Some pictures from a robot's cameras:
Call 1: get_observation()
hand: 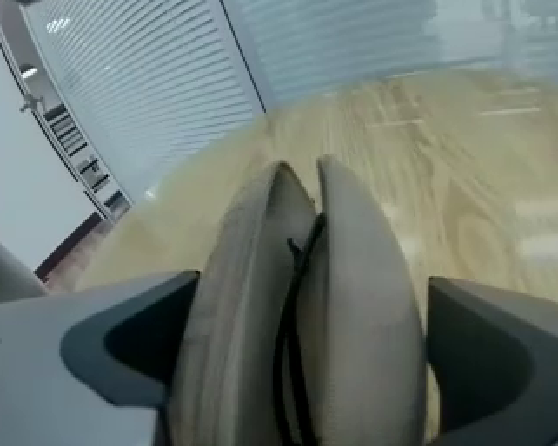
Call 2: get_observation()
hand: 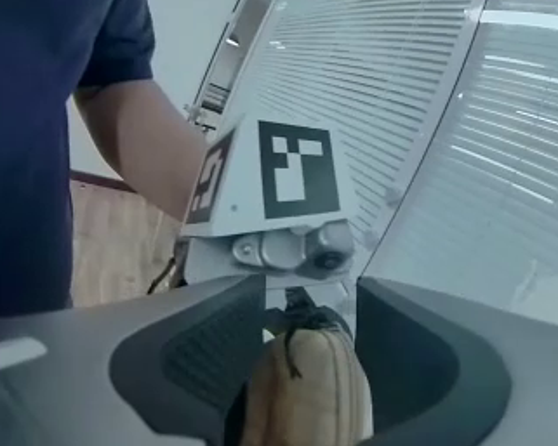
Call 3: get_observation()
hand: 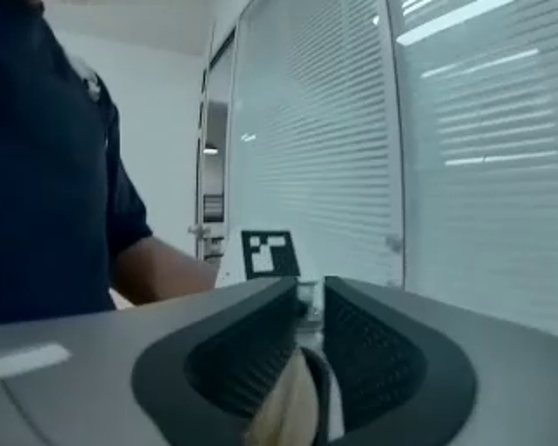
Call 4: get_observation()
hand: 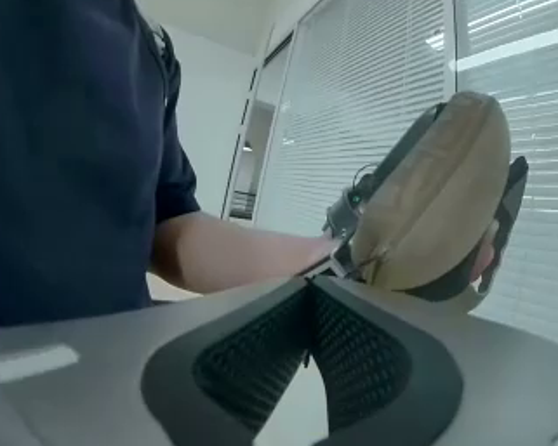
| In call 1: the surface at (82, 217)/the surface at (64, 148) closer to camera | The surface at (64, 148) |
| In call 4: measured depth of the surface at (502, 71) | 36.4 centimetres |
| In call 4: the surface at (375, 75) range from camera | 74.8 centimetres |
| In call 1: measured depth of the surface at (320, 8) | 35.2 centimetres |
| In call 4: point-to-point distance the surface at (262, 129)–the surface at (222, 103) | 52.5 centimetres |
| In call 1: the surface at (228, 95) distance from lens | 60.1 centimetres |
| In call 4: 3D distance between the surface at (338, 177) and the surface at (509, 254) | 59.2 centimetres |
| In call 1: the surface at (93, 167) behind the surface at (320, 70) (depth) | 158.9 centimetres |
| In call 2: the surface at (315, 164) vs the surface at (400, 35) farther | The surface at (400, 35) |
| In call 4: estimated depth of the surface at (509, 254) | 37.2 centimetres |
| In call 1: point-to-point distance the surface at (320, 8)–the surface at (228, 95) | 32.6 centimetres |
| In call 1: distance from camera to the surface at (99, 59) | 72.2 centimetres |
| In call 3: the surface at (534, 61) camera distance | 25.8 centimetres |
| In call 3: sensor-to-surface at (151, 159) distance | 227.6 centimetres |
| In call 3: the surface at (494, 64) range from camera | 32.2 centimetres |
